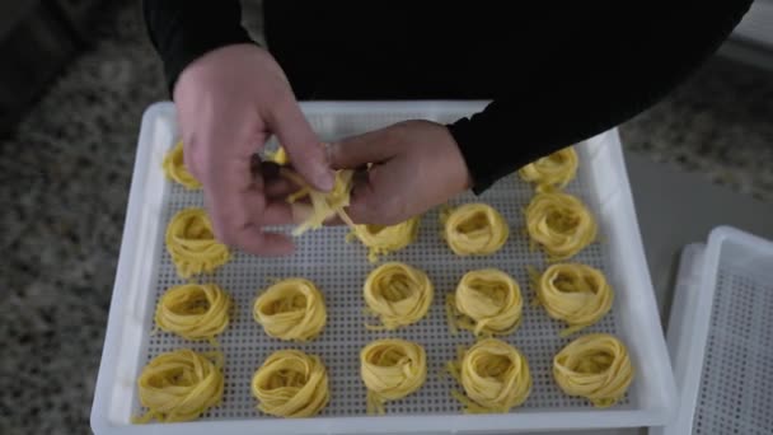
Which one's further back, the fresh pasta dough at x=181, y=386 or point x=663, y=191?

point x=663, y=191

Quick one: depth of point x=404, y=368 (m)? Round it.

around 0.96 meters

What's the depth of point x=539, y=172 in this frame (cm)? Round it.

around 109 centimeters

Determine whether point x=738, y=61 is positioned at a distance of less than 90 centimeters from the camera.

no

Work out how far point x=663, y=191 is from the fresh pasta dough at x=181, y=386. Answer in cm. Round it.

around 62 centimeters

